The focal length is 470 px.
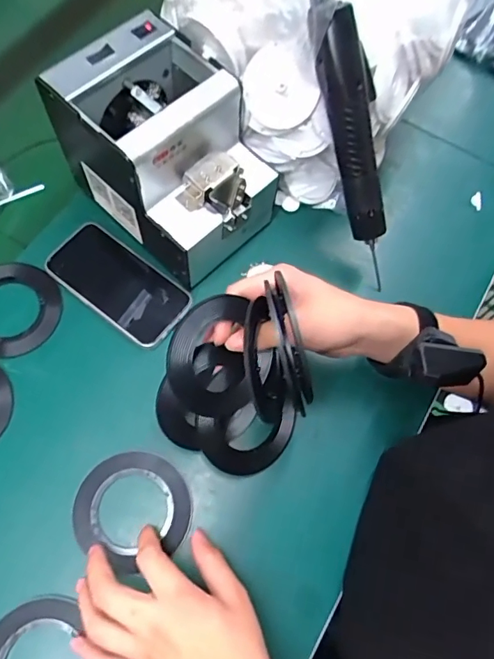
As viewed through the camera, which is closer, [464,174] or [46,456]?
[46,456]

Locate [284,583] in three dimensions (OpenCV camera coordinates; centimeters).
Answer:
(3.2, 21.5, 39.3)

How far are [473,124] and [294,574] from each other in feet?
1.908

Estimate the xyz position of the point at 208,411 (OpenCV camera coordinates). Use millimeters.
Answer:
(-32, 69, 390)

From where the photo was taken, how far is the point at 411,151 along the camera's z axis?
57.9cm

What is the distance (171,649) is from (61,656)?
4.59 inches

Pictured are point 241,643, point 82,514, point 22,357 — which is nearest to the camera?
point 241,643

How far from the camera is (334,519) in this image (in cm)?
42.0

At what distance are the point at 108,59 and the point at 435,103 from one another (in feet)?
1.349

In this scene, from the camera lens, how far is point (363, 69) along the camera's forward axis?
0.408m

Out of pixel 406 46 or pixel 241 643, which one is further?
pixel 406 46

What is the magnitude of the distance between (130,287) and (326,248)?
226 millimetres

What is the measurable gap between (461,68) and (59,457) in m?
0.697

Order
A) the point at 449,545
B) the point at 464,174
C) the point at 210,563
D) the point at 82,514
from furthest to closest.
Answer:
the point at 464,174 → the point at 82,514 → the point at 210,563 → the point at 449,545

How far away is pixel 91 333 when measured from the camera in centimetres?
46.4

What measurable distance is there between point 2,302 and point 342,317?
0.333 m

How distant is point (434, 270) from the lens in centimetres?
54.8

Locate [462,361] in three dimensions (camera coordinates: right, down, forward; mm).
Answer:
(172, 26, 378)

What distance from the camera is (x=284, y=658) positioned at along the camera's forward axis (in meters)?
0.357

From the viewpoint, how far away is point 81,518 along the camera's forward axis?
1.322 ft

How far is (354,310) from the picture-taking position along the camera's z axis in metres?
0.383

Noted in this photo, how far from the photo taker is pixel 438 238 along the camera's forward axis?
0.554 metres

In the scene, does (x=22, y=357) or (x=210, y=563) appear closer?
(x=210, y=563)
